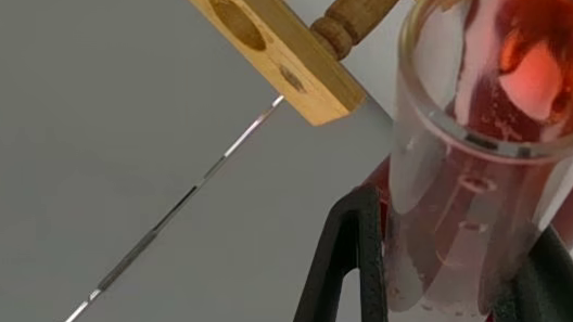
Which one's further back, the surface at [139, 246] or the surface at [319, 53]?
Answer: Comparing the surface at [139, 246] with the surface at [319, 53], the object at greater depth is the surface at [139, 246].
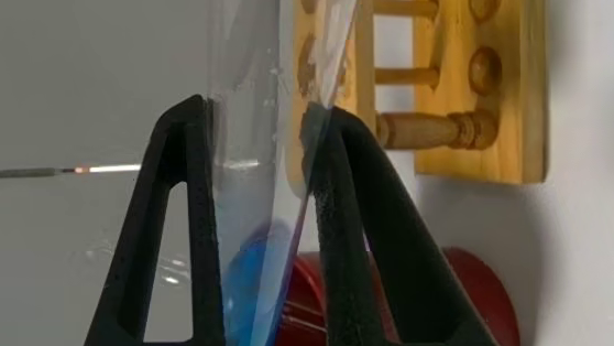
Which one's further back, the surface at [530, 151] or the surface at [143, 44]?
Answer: Comparing the surface at [530, 151] with the surface at [143, 44], the object at greater depth is the surface at [143, 44].
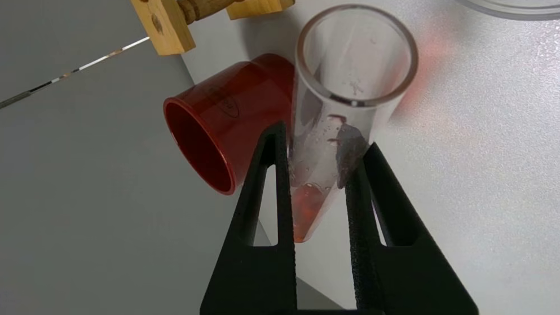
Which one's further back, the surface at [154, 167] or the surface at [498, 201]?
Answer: Comparing the surface at [154, 167] with the surface at [498, 201], the object at greater depth is the surface at [154, 167].
